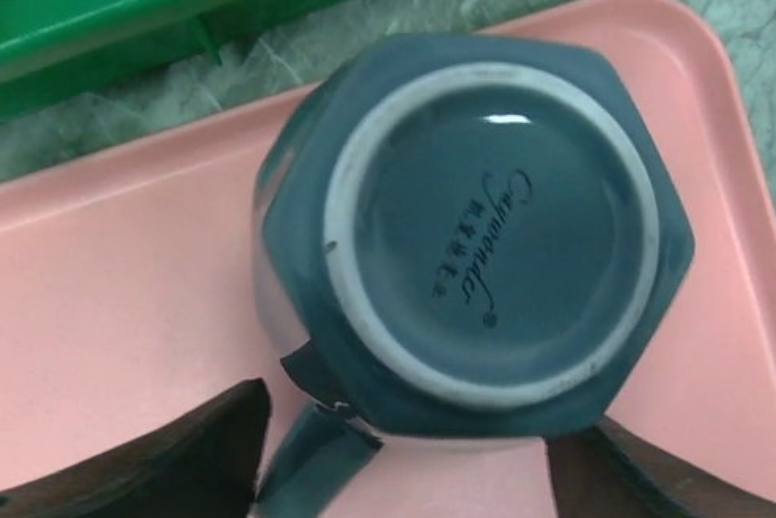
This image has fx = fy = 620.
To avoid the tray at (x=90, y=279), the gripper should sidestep right.
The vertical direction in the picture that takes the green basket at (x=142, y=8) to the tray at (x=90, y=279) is down.
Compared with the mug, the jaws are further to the left in the image.
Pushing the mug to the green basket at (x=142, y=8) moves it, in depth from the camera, farther
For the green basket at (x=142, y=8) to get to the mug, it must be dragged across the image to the right.
